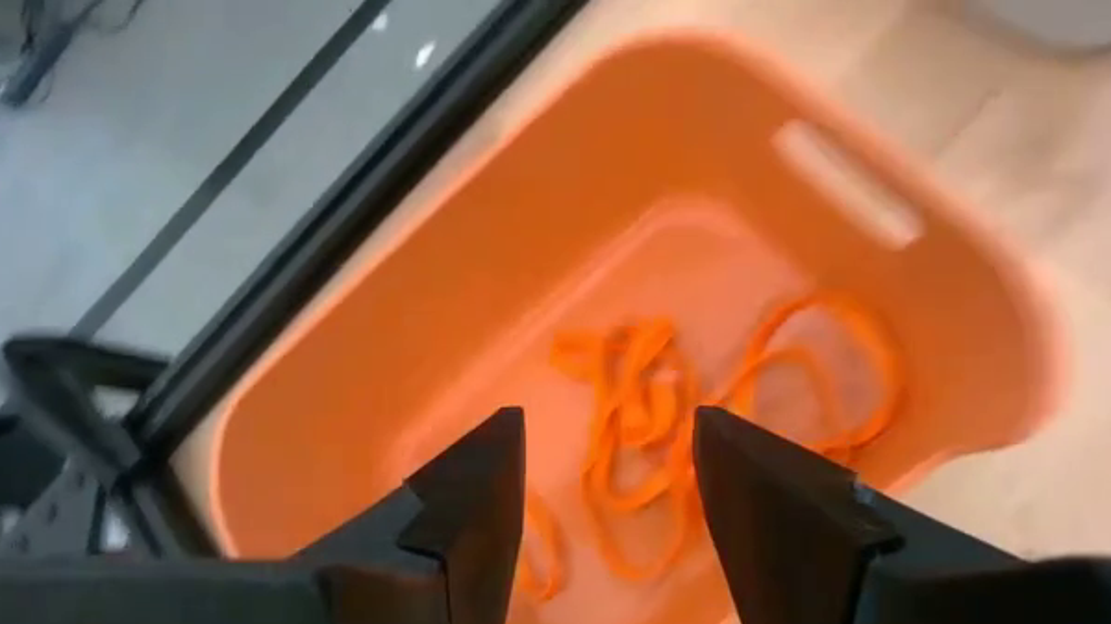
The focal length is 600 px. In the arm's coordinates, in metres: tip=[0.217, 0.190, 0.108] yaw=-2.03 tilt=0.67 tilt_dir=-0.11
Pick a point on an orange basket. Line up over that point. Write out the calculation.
Orange basket: pixel (421, 334)
Going straight down, the gripper lands at: (666, 475)
Offset right in the image ~ -0.081 m
Offset up in the image ~ 0.049 m
Image right, in the arm's axes = (cos(yaw), sin(yaw)) = (cos(-2.03), sin(-2.03)) = (-0.443, -0.896)
Image up, in the arm's axes = (-sin(yaw), cos(yaw)) = (0.896, -0.443)
Move = offset right * image right + offset up * image up = -0.081 * (-0.443, -0.896) + 0.049 * (0.896, -0.443) = (0.080, 0.051) m
New position = tip + move = (0.217, 0.190) + (0.080, 0.051) = (0.297, 0.241) m
Length of the move = sqrt(0.080**2 + 0.051**2) = 0.095 m
Lined up already (within 0.02 m)? 0.095 >= 0.02, so no
